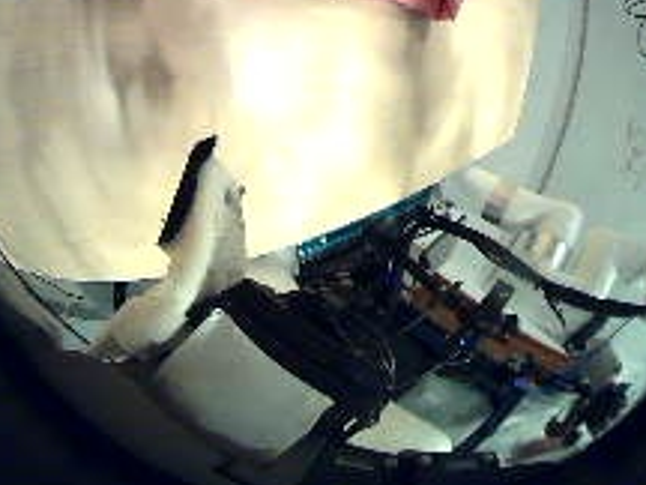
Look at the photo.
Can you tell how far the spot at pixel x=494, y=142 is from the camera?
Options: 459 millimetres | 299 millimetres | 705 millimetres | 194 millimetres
459 millimetres
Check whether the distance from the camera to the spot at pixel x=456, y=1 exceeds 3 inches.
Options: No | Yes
Yes
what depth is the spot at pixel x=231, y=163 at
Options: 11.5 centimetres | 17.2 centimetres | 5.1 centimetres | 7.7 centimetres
17.2 centimetres
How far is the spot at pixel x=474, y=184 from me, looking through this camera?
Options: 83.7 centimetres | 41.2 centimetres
41.2 centimetres
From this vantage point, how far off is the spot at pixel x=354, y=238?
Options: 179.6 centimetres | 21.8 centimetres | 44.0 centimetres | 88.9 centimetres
44.0 centimetres
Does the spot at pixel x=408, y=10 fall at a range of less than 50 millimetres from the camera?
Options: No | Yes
No
